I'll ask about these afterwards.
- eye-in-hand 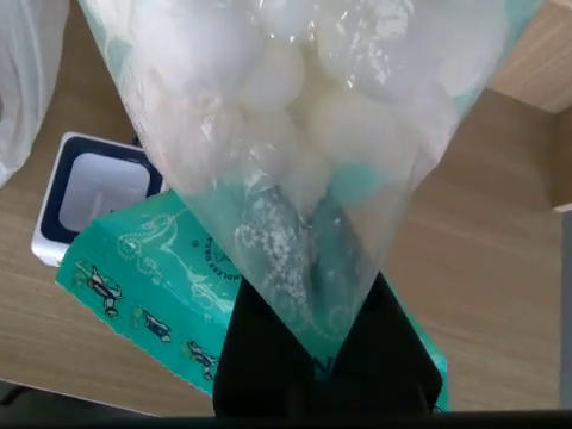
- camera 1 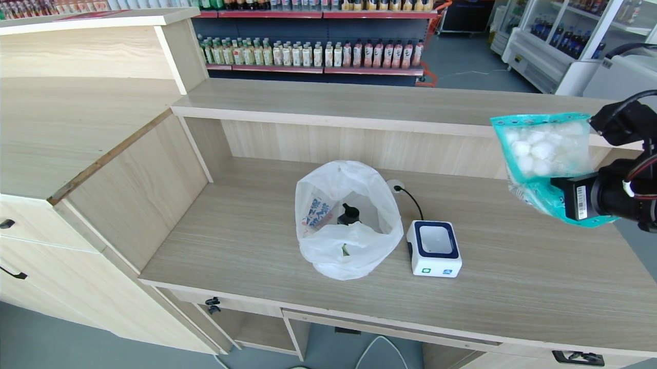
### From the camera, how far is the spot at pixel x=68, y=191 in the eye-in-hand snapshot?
31.8 cm.

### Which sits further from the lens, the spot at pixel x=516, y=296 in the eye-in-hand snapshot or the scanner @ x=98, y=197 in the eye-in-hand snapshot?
The spot at pixel x=516, y=296 in the eye-in-hand snapshot.

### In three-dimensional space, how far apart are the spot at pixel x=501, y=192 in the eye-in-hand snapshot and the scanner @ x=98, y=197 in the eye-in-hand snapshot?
50.3 cm.

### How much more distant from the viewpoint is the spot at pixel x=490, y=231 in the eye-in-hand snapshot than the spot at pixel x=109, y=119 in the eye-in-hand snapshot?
11.1 cm.

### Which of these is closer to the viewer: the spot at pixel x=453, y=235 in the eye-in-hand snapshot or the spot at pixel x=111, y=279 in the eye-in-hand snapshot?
The spot at pixel x=111, y=279 in the eye-in-hand snapshot.

